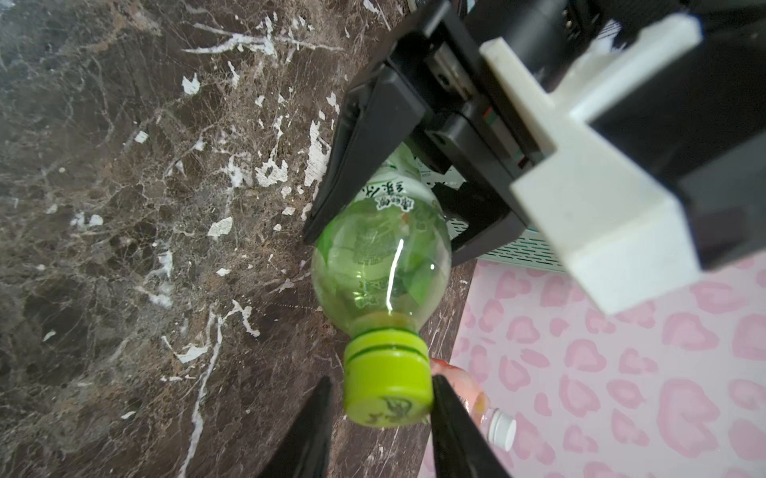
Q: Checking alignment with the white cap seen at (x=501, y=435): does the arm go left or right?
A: right
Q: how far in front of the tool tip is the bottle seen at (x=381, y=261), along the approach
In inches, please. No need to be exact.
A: 1
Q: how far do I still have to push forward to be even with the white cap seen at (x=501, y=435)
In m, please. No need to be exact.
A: 0.10
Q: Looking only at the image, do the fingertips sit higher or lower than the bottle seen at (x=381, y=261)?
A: lower
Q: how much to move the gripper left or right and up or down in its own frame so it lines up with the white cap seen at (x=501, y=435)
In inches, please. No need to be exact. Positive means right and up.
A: 5, -8
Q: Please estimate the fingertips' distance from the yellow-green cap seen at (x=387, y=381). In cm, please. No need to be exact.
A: 2
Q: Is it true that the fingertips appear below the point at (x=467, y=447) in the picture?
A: no
